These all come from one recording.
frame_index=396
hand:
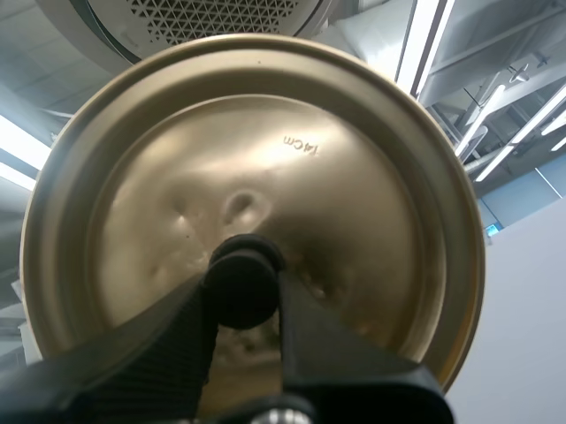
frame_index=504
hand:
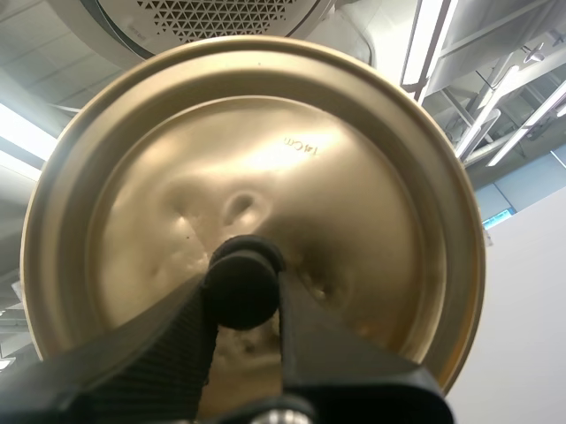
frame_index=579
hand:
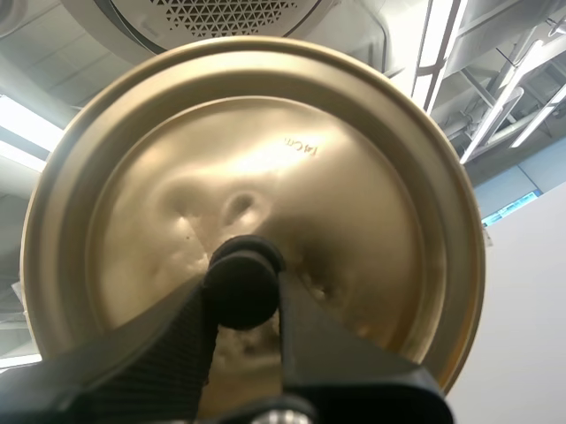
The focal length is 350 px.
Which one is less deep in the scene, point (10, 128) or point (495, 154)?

point (10, 128)

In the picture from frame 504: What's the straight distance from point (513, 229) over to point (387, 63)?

32.7 inches

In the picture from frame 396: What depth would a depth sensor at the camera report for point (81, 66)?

38.4 inches

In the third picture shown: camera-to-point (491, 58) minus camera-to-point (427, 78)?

19.9 inches

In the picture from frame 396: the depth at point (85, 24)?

20.9 inches

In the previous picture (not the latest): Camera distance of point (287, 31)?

23.3 inches

